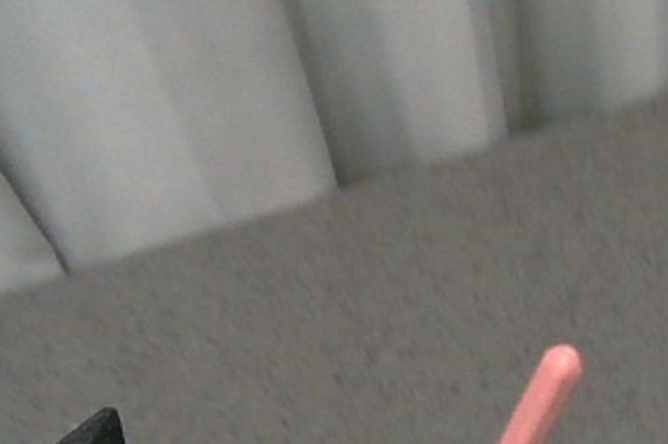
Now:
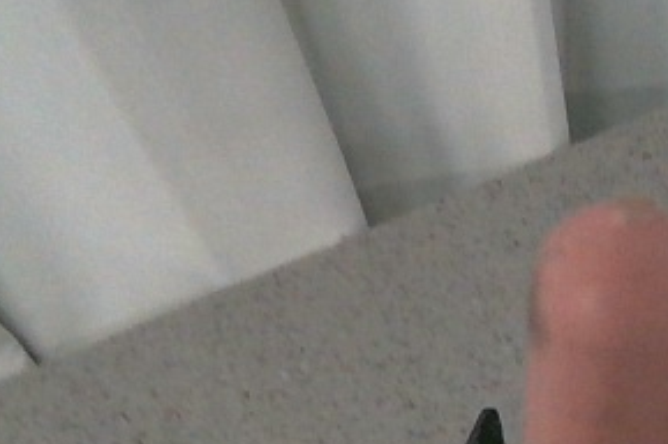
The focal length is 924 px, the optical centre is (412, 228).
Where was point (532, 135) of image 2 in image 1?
[472, 120]
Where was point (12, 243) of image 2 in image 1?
[61, 171]
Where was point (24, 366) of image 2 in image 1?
[57, 274]
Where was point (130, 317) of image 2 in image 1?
[144, 244]
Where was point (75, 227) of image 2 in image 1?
[110, 161]
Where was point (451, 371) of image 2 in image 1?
[383, 290]
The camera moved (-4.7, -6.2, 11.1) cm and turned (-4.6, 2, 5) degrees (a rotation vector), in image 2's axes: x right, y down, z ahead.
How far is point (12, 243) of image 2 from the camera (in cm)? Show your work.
Same point in image 1: (61, 171)
Lens distortion: small
Without the rotation = (61, 171) rotated by (4.6, -2, -5) degrees = (14, 128)
Disparity in y = 128 − 243 = -115 px
Pixels from centre = 128 − 228 = -100 px
Depth = (focal length × move down − pixels from centre × move ahead) / disparity = (924 × (-6.2) − (-100) × 11.1) / (-115) = (-5728.8 − (-1110)) / (-115) = -4618.8 / (-115) = 40.2 cm
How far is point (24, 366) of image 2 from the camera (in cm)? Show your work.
Same point in image 1: (57, 274)
Lens distortion: small
Without the rotation = (57, 274) rotated by (4.6, -2, -5) degrees = (23, 233)
Disparity in y = 233 − 366 = -133 px
Pixels from centre = 233 − 228 = 5 px
Depth = (focal length × move down − pixels from centre × move ahead) / disparity = (924 × (-6.2) − 5 × 11.1) / (-133) = (-5728.8 − 55.5) / (-133) = -5784.3 / (-133) = 43.5 cm
